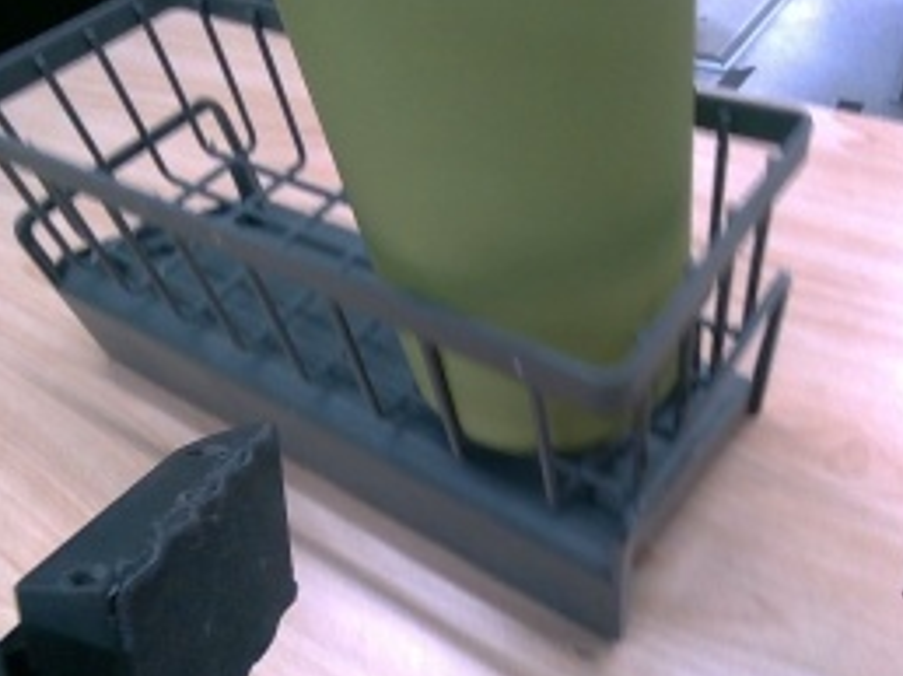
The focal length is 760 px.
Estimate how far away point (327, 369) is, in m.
0.222
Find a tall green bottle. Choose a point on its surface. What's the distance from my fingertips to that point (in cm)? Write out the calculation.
Where the fingertips would meet: pixel (597, 471), depth ≈ 11.2 cm
Tall green bottle: pixel (505, 99), depth ≈ 11.5 cm
Forward = object depth - fingertip depth = 11.5 - 11.2 = 0.3 cm
Right of the fingertips ≈ -1.4 cm
Down from the fingertips ≈ -5.6 cm
Total distance = √(forward² + right² + down²) = √(0.3² + (-1.4)² + (-5.6)²) = 5.8 cm
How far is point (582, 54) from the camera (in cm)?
11.2
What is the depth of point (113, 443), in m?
0.265
